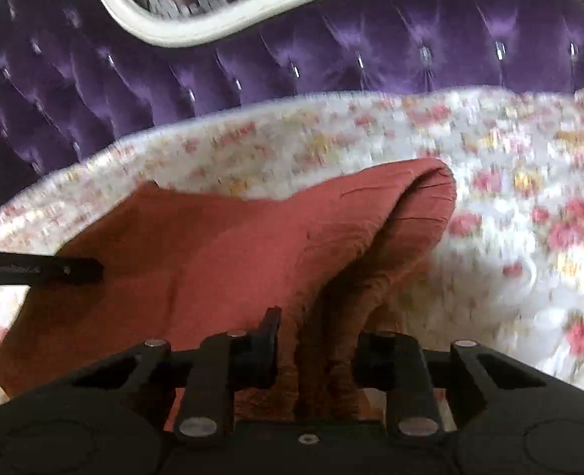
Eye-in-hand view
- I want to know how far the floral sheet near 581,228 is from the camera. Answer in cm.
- About 19.3 cm from the camera.
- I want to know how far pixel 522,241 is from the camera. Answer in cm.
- About 20.4 cm from the camera.
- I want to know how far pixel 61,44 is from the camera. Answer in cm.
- About 57.4 cm from the camera.
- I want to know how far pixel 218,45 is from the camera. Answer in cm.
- About 54.0 cm from the camera.
